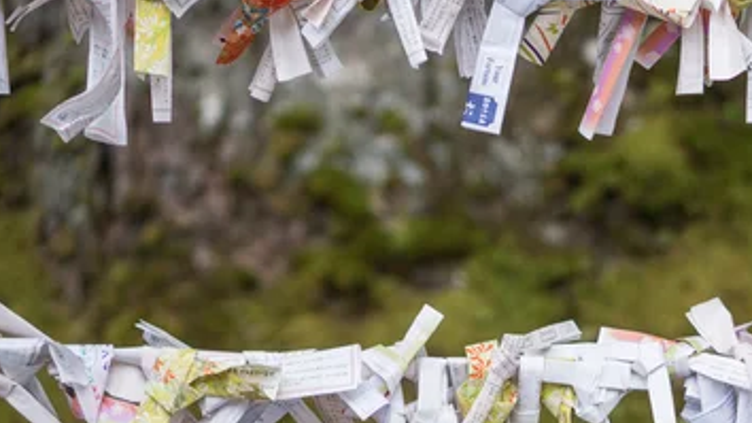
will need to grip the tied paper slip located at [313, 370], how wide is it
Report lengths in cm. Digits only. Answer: 2.1
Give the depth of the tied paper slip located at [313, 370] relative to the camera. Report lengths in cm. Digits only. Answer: 97.6
